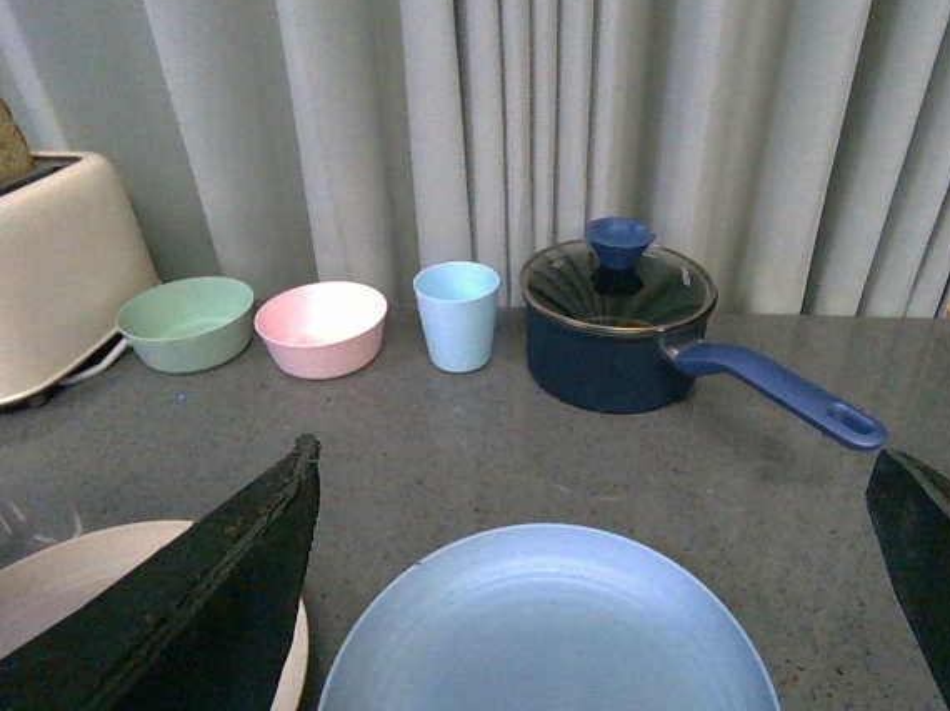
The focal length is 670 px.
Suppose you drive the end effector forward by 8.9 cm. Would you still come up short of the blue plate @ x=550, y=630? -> Yes.
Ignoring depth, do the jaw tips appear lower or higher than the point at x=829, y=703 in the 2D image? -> Higher.
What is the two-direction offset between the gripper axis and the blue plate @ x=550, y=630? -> Right 0.1 cm / down 27.7 cm.
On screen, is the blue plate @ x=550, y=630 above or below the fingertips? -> Below.
